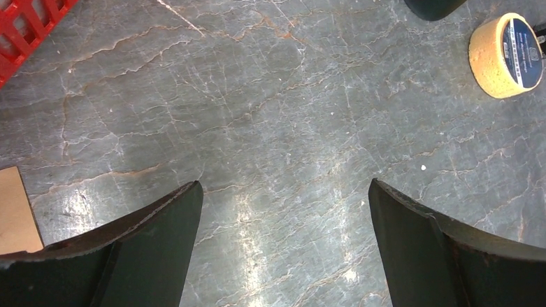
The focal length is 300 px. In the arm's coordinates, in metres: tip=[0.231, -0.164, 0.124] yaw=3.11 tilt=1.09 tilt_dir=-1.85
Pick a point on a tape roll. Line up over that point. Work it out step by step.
Tape roll: pixel (505, 56)
Going straight down, the gripper lands at: (227, 192)
Offset right in the picture ≈ 0.337 m
Offset up in the picture ≈ 0.171 m
Picture right, in the arm's axes = (cos(yaw), sin(yaw)) = (cos(3.11), sin(3.11)) = (-1.000, 0.032)
Picture up, in the arm's axes = (-sin(yaw), cos(yaw)) = (-0.032, -1.000)
Move = offset right × picture right + offset up × picture up = 0.337 × (-1.000, 0.032) + 0.171 × (-0.032, -1.000) = (-0.342, -0.160) m
Goal = tip + move = (0.231, -0.164) + (-0.342, -0.160) = (-0.111, -0.324) m
Length of the move = √((-0.342)² + (-0.160)²) = 0.378 m
Lined up before the move (within 0.02 m)? 0.378 ≥ 0.02, so no
